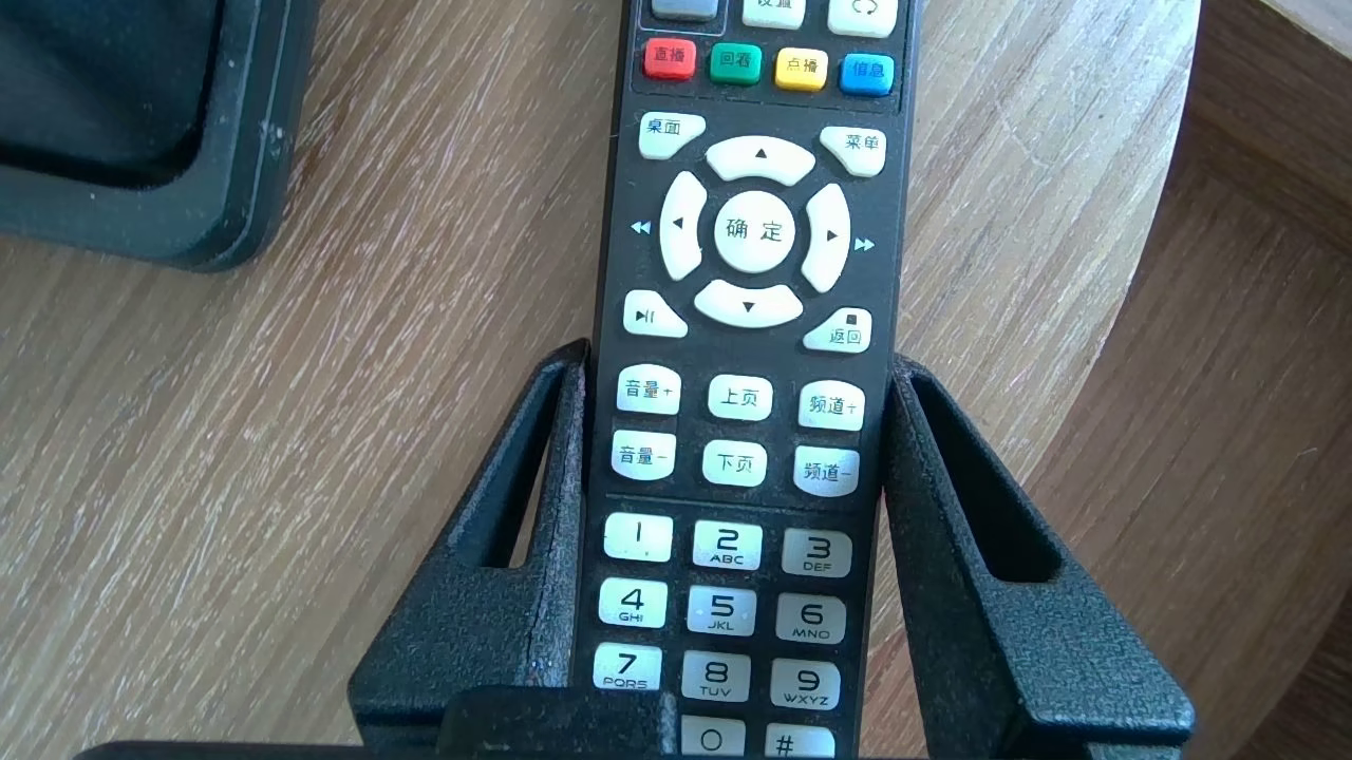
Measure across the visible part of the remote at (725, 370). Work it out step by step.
True size ~ 4.3 cm
Opposite edges: (592, 359), (888, 384)
Apparent size = sqrt((888 - 592)**2 + (384 - 359)**2) = 297 px
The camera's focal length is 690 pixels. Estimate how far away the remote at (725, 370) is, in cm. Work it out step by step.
Distance = focal length * true size / apparent size = 690 * 4.3 / 297 = 10.0 cm
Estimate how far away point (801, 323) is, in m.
0.098
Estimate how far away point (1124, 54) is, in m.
0.133
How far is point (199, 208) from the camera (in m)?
0.114
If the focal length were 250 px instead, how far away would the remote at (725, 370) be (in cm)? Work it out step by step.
Distance = focal length * true size / apparent size = 250 * 4.3 / 297 = 3.6 cm
